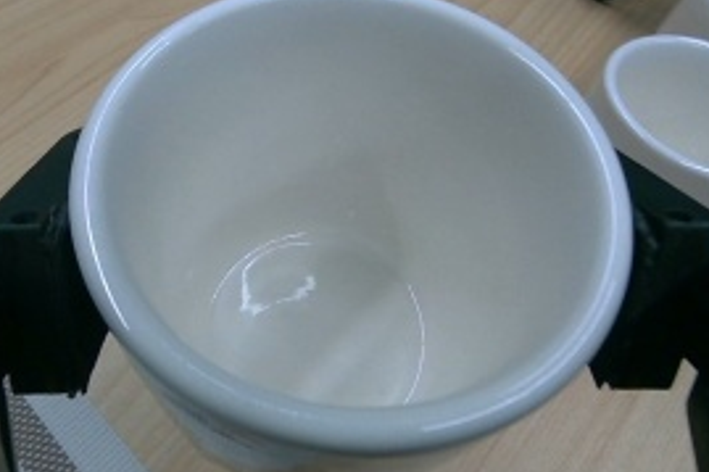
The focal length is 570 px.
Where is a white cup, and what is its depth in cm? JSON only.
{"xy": [349, 228], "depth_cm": 12.3}
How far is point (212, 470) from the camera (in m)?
0.17
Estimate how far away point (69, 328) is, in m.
0.08
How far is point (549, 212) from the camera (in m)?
0.09
